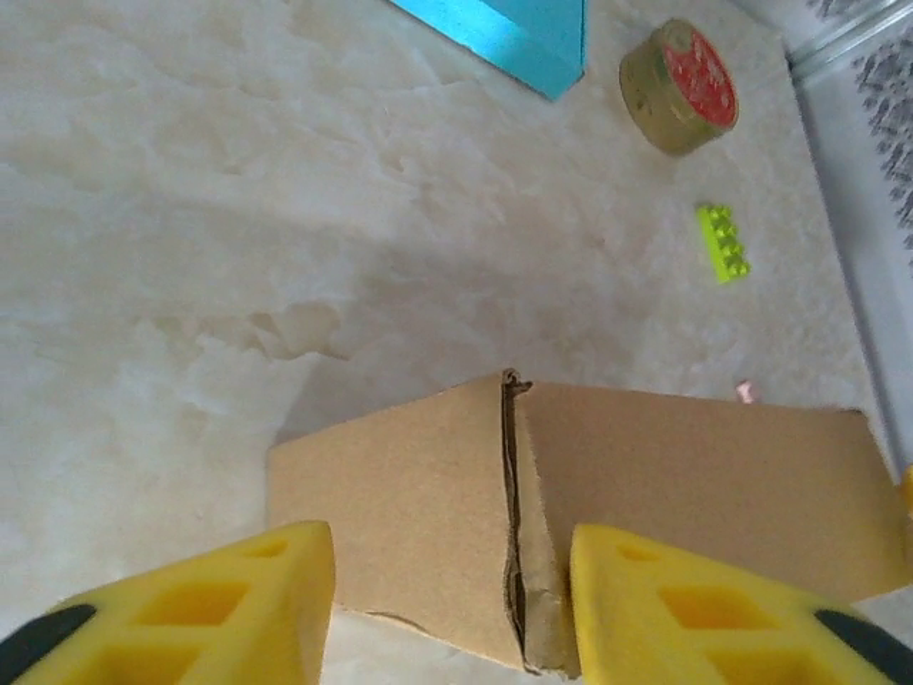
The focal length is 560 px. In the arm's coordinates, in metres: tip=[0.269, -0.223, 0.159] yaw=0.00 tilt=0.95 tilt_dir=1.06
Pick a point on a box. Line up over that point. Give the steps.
Box: at (454, 493)
Spot straight below the gripper: (227, 545)
Offset right in the image ≈ 0.014 m
Offset up in the image ≈ 0.011 m
Image right, in the arm's axes = (cos(yaw), sin(yaw)) = (cos(0.00), sin(0.00)) = (1.000, 0.000)
Image up, in the arm's axes = (-sin(yaw), cos(yaw)) = (0.000, 1.000)
Move = offset right · image right + offset up · image up = 0.014 · (1.000, 0.000) + 0.011 · (0.000, 1.000) = (0.014, 0.011) m
Goal = tip + move = (0.269, -0.223) + (0.014, 0.011) = (0.283, -0.212) m
Distance to move = √(0.014² + 0.011²) = 0.018 m
Lined up before moving (within 0.02 m)? 0.018 < 0.02, so yes
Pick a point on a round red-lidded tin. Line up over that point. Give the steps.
Round red-lidded tin: at (676, 82)
Spot straight below the gripper: (227, 545)
Offset right in the image ≈ 0.263 m
Offset up in the image ≈ 0.322 m
Image right, in the arm's axes = (cos(yaw), sin(yaw)) = (cos(0.00), sin(0.00)) = (1.000, 0.000)
Image up, in the arm's axes = (-sin(yaw), cos(yaw)) = (0.000, 1.000)
Move = offset right · image right + offset up · image up = 0.263 · (1.000, 0.000) + 0.322 · (0.000, 1.000) = (0.263, 0.322) m
Goal = tip + move = (0.269, -0.223) + (0.263, 0.322) = (0.532, 0.099) m
Distance to move = √(0.263² + 0.322²) = 0.416 m
Lined up before moving (within 0.02 m)? 0.416 ≥ 0.02, so no
